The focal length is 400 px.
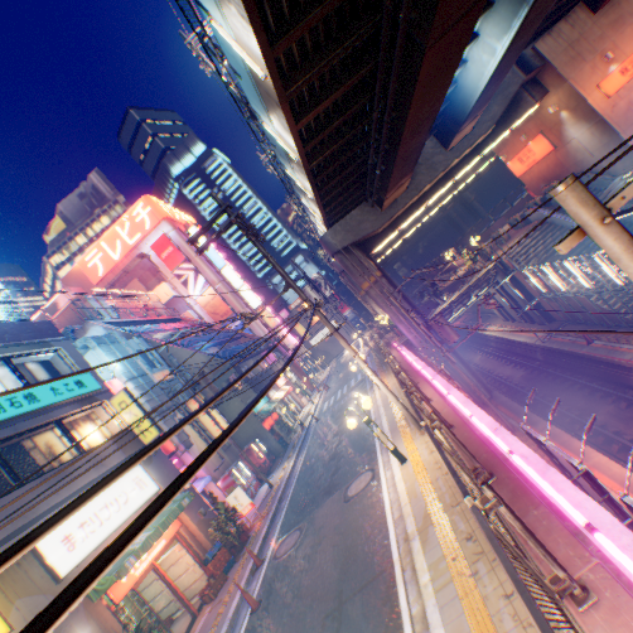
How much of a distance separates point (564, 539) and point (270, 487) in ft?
63.1

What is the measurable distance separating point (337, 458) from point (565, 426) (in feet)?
39.4

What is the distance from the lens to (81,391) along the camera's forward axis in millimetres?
16015

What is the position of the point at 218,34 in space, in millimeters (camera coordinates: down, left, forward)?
(-6836, 2375, 9846)

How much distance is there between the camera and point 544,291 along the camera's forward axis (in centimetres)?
2656

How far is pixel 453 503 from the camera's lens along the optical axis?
26.7 ft

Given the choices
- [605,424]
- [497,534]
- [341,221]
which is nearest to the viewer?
[497,534]

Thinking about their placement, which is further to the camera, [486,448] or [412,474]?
[412,474]

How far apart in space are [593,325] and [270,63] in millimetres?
24458

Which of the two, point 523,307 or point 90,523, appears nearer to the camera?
point 90,523

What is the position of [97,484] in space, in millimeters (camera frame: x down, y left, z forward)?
(566, 736, 1340)

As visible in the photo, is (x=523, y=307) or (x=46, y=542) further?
(x=523, y=307)

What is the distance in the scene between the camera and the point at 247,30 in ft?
25.3

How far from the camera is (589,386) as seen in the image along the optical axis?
70.9 ft

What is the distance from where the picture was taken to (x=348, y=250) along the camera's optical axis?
2710 cm

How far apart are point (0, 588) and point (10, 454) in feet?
14.0

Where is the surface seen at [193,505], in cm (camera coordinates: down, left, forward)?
(785, 512, 1663)

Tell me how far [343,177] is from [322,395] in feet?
83.8

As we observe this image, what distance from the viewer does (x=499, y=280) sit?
31017 mm

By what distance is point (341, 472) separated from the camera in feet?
52.0

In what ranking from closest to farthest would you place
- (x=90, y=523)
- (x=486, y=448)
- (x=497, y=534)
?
(x=497, y=534), (x=486, y=448), (x=90, y=523)

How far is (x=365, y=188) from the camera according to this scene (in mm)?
23775

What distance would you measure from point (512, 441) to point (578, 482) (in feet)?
7.60
